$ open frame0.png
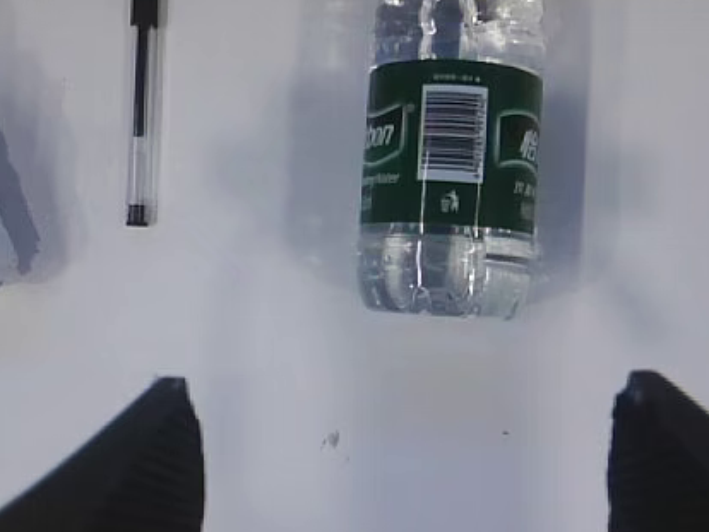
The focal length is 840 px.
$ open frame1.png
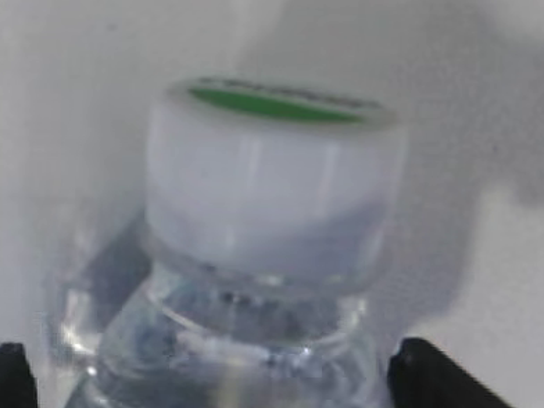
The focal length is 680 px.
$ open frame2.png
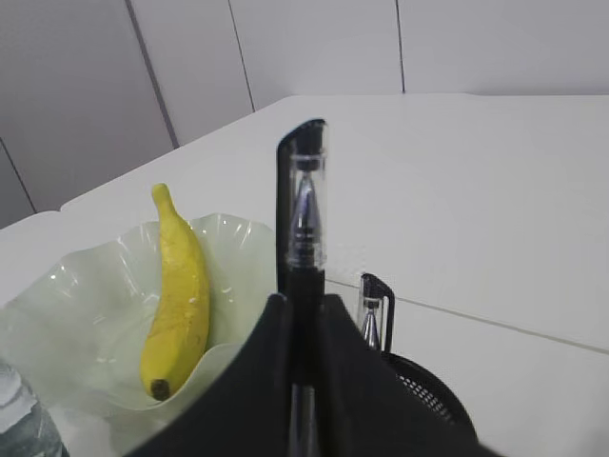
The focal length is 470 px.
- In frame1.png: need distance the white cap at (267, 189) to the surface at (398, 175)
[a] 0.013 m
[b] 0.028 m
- b
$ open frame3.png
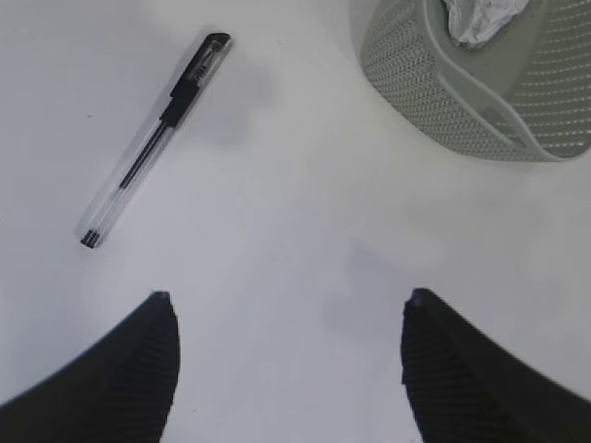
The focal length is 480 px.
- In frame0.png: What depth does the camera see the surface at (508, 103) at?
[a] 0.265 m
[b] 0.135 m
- a
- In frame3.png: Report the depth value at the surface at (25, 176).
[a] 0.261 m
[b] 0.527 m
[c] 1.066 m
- a
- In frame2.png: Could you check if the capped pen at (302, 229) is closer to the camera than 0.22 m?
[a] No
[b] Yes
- b
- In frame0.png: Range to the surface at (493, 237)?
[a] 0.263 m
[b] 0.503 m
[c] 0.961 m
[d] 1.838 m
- a
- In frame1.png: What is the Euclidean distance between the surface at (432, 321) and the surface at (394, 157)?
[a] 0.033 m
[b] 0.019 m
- a
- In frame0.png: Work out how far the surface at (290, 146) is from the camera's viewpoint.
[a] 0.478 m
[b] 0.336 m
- b
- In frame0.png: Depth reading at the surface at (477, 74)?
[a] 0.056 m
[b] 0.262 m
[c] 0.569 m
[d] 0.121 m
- b
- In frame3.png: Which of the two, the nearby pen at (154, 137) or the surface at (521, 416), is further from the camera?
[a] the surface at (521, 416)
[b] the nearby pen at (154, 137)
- b
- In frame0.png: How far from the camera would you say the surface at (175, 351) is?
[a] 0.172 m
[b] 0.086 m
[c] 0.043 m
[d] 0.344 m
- d
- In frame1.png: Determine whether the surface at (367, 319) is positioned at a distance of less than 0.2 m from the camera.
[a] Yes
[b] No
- a
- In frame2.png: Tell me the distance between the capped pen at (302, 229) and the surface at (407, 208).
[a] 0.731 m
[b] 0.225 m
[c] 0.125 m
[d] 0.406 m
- d
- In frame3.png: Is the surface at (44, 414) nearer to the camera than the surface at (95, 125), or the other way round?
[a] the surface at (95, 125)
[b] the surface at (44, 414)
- b
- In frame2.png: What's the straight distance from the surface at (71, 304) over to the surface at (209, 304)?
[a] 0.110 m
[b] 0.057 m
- a
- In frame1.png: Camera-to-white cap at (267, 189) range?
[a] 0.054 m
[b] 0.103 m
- b
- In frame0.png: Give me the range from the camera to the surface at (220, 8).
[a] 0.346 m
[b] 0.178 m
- a
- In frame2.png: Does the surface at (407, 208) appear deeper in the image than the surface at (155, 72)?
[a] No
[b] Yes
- a
